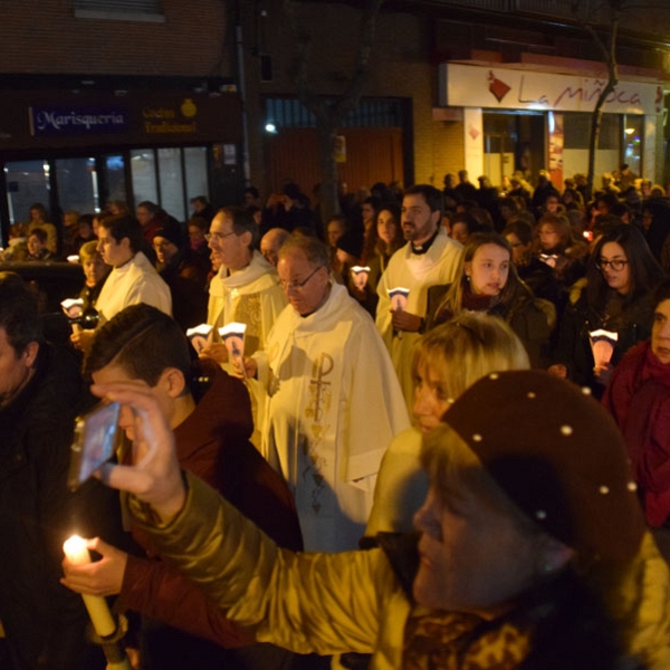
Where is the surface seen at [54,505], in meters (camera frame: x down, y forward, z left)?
(0.52, 2.75, 0.85)

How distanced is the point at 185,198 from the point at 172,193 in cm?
33

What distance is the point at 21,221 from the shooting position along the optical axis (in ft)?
54.3

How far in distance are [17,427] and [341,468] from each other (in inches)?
79.9

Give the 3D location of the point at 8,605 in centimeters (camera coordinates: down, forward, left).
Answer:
(85, 283, 102)

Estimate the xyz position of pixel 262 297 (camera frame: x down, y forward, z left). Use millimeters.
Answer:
(-253, 6121, 488)

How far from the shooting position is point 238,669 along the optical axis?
9.07ft

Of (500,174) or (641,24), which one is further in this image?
(641,24)

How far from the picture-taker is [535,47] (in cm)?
2875

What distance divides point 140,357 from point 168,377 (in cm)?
11

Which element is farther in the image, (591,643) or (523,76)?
(523,76)

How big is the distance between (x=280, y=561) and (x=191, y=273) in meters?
7.39

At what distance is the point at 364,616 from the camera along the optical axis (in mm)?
2098

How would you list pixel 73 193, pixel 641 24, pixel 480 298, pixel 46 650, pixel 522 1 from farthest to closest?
pixel 641 24
pixel 522 1
pixel 73 193
pixel 480 298
pixel 46 650

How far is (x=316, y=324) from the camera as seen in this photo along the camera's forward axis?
477 cm

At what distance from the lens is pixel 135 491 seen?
69.5 inches

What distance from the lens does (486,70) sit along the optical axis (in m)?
25.9

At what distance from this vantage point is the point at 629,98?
34844 mm

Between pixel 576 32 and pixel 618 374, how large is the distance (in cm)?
2893

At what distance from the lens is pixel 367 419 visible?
4.54 m

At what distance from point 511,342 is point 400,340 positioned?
4024 millimetres

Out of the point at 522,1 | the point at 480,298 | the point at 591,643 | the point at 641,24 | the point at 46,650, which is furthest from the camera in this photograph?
the point at 641,24

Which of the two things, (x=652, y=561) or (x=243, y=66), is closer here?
(x=652, y=561)
